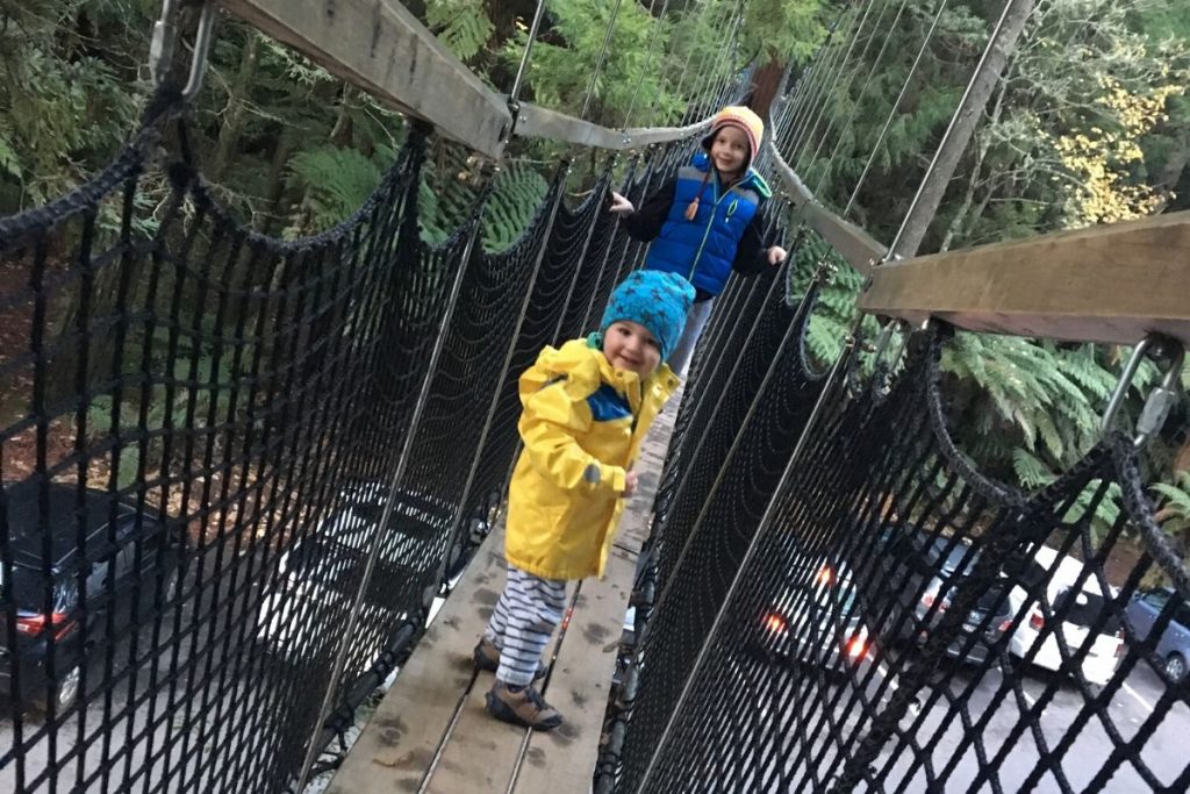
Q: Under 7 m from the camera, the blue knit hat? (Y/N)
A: Y
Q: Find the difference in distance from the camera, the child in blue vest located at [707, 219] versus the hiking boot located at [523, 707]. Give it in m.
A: 1.16 m
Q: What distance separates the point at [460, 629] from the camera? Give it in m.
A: 3.27 m
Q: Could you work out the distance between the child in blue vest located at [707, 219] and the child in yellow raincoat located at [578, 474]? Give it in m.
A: 1.58 m
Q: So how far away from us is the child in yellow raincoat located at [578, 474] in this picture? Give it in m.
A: 2.78 m
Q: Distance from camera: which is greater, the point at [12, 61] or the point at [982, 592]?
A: the point at [12, 61]
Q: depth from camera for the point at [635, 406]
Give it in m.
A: 2.94 m
